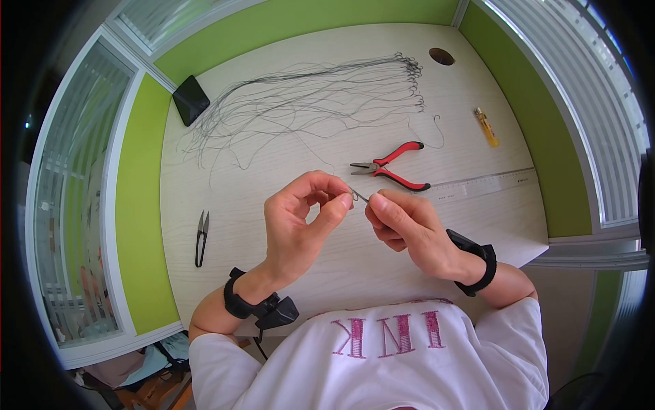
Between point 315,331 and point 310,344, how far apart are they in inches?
0.86

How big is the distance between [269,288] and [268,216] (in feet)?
0.25

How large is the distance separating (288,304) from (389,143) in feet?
0.91

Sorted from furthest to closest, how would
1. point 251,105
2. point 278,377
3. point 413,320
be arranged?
1. point 251,105
2. point 413,320
3. point 278,377

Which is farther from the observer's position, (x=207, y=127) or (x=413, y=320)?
(x=207, y=127)

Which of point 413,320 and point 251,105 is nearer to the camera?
point 413,320

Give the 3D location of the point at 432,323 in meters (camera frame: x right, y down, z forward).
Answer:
(0.110, 0.141, 0.194)

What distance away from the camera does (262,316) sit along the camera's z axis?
0.772 ft

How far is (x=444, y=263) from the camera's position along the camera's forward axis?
17.1cm

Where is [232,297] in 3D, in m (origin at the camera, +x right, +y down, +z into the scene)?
(-0.124, 0.115, 0.209)

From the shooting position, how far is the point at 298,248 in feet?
0.55

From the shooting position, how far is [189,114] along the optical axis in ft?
1.18

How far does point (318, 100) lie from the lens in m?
0.34

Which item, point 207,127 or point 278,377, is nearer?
point 278,377

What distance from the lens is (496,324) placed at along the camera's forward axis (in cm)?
18.2

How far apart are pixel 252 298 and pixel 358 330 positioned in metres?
0.12

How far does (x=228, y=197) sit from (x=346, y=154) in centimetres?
21.2

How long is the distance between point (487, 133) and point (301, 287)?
1.386 feet

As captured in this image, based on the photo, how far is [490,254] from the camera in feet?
0.67

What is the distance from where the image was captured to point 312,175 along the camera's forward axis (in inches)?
7.19

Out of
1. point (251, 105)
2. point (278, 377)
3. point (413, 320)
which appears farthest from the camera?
point (251, 105)

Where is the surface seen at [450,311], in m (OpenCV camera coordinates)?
(0.146, 0.140, 0.214)

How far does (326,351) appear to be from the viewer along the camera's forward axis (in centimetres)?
17.7
